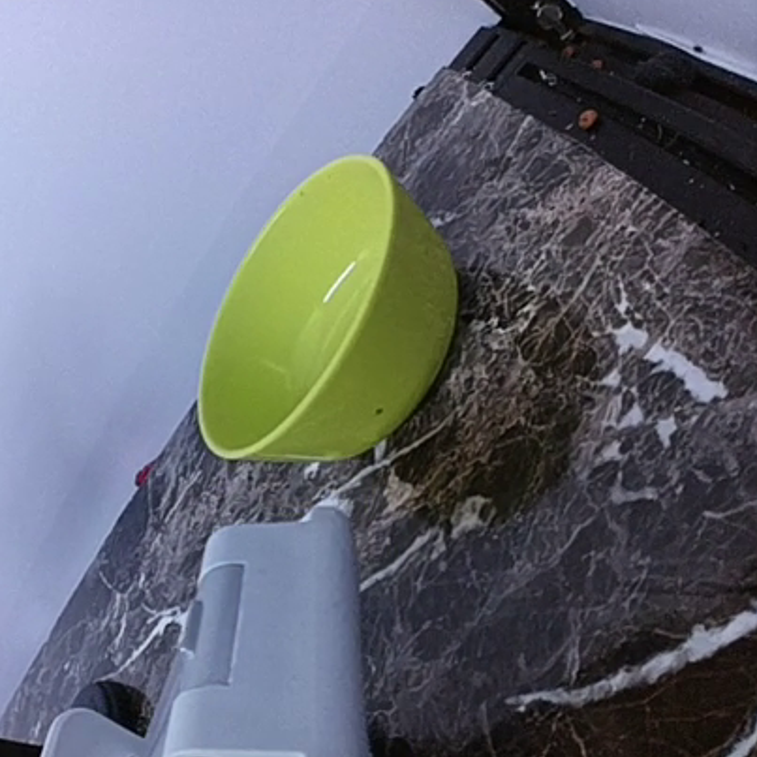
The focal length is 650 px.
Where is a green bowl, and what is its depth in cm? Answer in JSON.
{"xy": [312, 278], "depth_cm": 25.4}
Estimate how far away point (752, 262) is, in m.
0.146
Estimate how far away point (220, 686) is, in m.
0.078
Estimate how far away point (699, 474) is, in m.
0.129
